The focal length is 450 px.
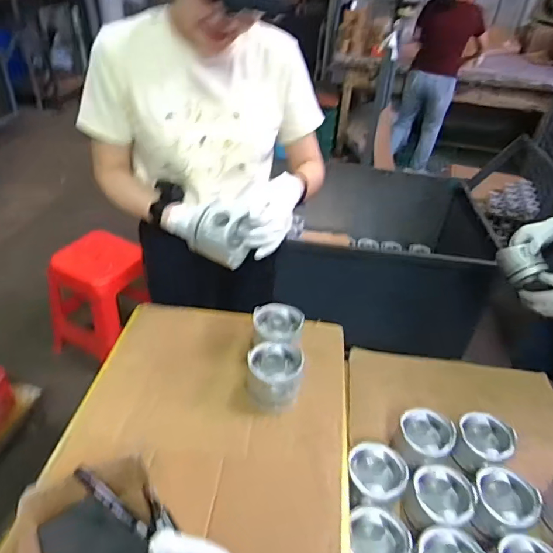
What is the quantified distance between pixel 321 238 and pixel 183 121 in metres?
1.36

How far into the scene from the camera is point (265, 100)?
3.005 ft

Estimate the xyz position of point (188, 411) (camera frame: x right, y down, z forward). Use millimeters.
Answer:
(-167, 258, 864)

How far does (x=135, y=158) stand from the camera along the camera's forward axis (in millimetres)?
1014

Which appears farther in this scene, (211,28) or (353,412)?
(353,412)

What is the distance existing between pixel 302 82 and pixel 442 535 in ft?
2.85

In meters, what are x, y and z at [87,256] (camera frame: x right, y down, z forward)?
(-0.709, -0.073, 1.704)

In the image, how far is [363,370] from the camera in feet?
3.46

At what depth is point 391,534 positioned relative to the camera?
73.6 cm

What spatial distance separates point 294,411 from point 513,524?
1.318 feet

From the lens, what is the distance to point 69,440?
78.7 centimetres

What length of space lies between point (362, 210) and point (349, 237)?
5.62 inches

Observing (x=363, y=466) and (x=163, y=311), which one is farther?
(x=163, y=311)

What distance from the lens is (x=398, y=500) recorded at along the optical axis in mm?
802

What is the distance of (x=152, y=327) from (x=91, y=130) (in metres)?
0.42

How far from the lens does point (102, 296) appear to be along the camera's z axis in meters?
1.70

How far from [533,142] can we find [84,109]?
7.398 ft

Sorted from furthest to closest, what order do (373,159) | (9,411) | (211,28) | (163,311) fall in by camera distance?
(373,159) > (9,411) > (163,311) > (211,28)

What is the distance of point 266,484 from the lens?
2.502 ft

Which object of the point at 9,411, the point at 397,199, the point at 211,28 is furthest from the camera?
the point at 397,199

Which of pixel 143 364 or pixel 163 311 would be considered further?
pixel 163 311

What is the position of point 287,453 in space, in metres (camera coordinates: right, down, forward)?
(0.019, 0.306, 0.787)

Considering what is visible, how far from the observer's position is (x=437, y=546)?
0.73m
